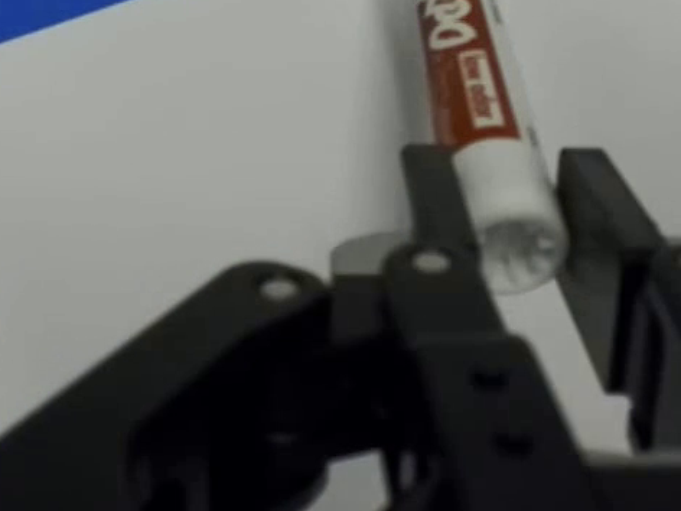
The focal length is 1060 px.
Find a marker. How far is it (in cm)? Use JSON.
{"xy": [478, 91], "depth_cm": 18.8}
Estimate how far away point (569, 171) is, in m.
0.159
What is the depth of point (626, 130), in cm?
27.7
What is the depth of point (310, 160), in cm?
29.4
